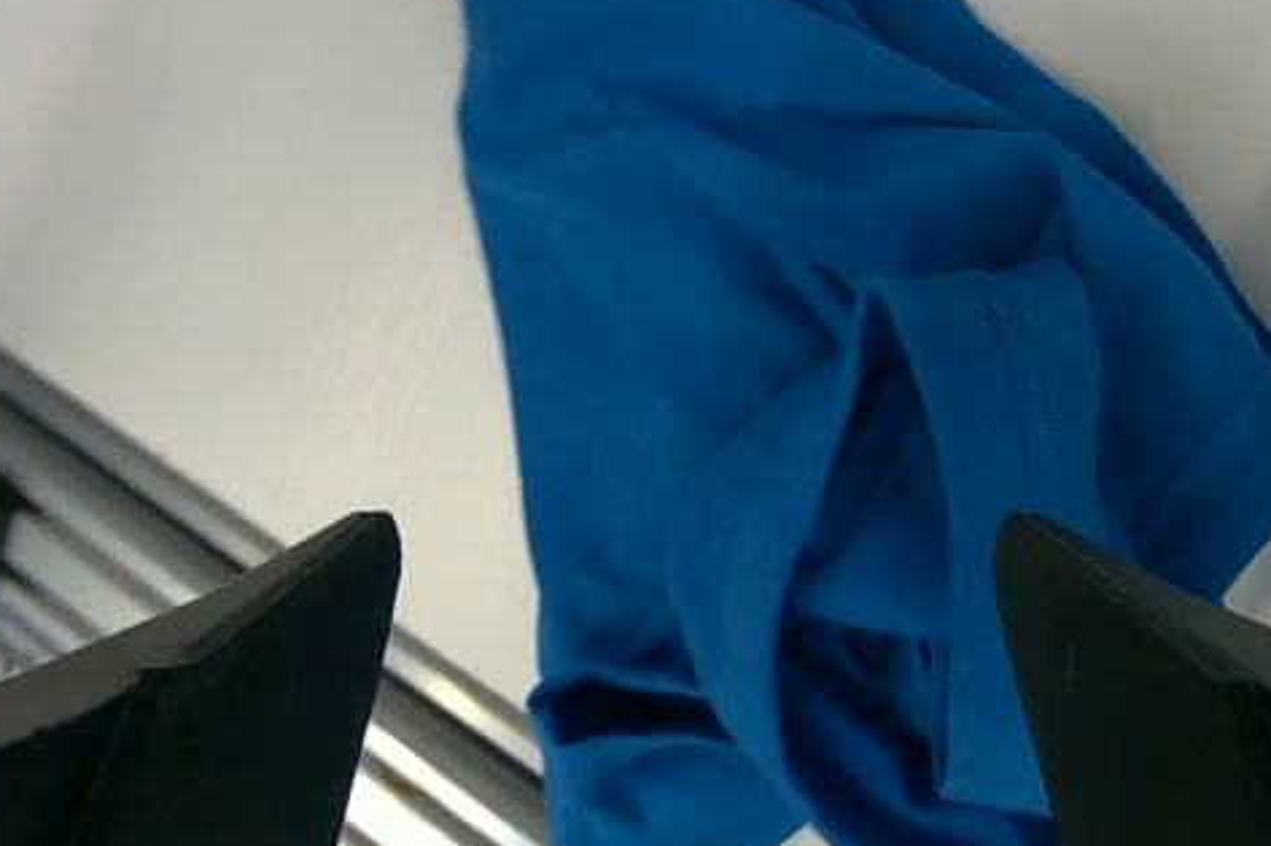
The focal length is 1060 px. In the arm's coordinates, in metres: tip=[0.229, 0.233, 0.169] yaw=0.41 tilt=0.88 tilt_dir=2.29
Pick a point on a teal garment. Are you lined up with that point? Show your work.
Teal garment: at (768, 550)
Spot straight below the gripper: (858, 462)
Offset right in the picture ≈ -0.019 m
Offset up in the picture ≈ -0.020 m
Picture right, in the arm's axes = (cos(yaw), sin(yaw)) = (cos(0.41), sin(0.41)) = (0.917, 0.399)
Picture up, in the arm's axes = (-sin(yaw), cos(yaw)) = (-0.399, 0.917)
Move = offset right · picture right + offset up · picture up = -0.019 · (0.917, 0.399) + (-0.020) · (-0.399, 0.917) = (-0.009, -0.026) m
Goal = tip + move = (0.229, 0.233) + (-0.009, -0.026) = (0.220, 0.207) m
Distance to move = √((-0.009)² + (-0.026)²) = 0.028 m
Lined up (within 0.02 m)? 0.028 ≥ 0.02, so no
